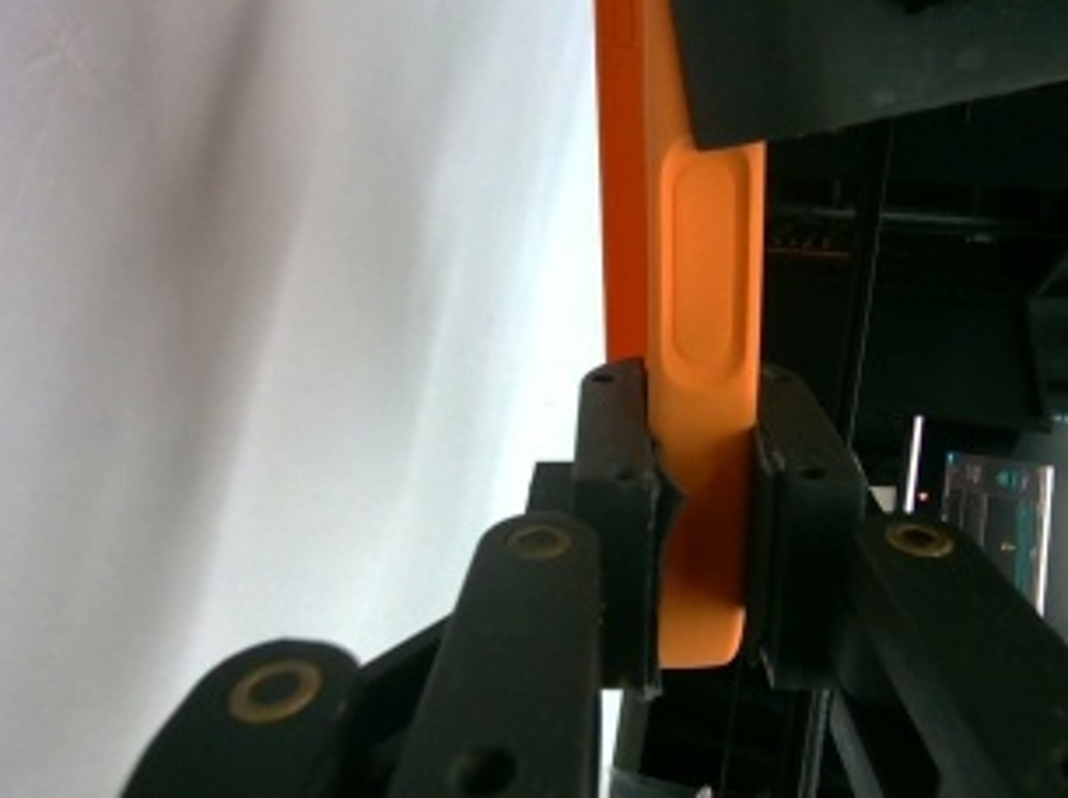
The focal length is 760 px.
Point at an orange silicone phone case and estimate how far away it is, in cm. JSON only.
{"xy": [681, 194], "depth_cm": 8.0}
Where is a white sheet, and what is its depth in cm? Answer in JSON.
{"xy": [243, 302], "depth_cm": 14.5}
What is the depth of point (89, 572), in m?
0.121
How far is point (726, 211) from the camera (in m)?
0.081
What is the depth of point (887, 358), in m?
1.934
